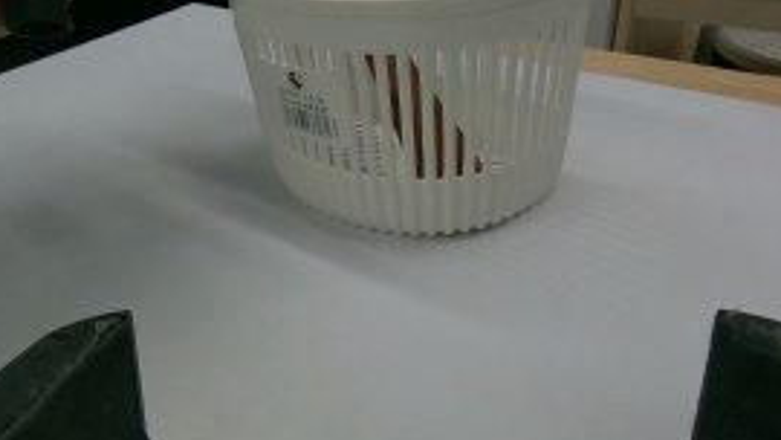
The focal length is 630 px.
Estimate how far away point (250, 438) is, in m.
0.202
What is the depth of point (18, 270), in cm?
29.0
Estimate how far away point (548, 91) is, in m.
0.249
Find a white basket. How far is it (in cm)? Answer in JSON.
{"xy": [412, 82], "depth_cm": 23.5}
